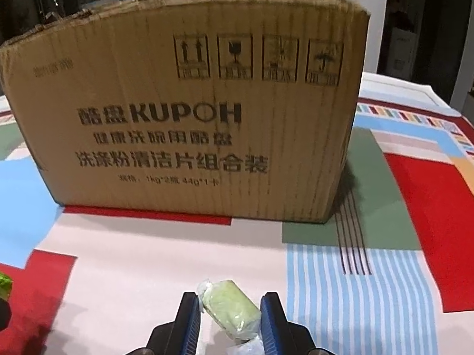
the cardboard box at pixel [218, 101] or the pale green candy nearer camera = pale green candy
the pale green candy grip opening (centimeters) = 1.7
